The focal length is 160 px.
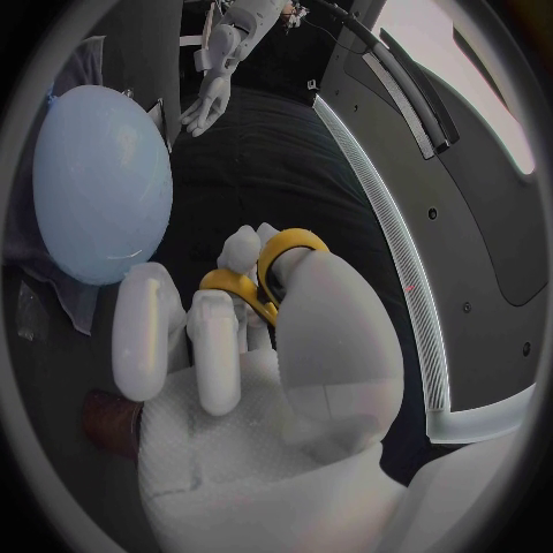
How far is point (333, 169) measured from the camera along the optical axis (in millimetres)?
1353

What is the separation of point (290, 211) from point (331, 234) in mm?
302

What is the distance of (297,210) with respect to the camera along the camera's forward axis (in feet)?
3.157

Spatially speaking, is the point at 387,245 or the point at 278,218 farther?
the point at 387,245

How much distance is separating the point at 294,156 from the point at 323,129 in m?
1.123

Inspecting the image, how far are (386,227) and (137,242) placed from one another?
5.438 ft

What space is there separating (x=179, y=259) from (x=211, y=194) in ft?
1.212

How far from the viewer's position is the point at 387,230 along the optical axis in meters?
1.189

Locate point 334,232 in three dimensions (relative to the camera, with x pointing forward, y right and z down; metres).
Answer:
(1.009, 0.436, -0.243)

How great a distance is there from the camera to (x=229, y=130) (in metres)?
1.104

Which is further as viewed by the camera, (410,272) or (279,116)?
(279,116)

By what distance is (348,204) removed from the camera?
1.207 meters

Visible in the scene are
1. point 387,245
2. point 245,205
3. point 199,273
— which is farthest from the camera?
point 387,245

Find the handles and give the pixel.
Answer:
[272,259]

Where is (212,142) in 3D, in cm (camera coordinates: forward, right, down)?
(98.4, -45.8, -83.0)

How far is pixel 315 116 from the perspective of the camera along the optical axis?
1919mm

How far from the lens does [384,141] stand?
1.082 metres

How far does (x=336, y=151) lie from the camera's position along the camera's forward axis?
1591 mm
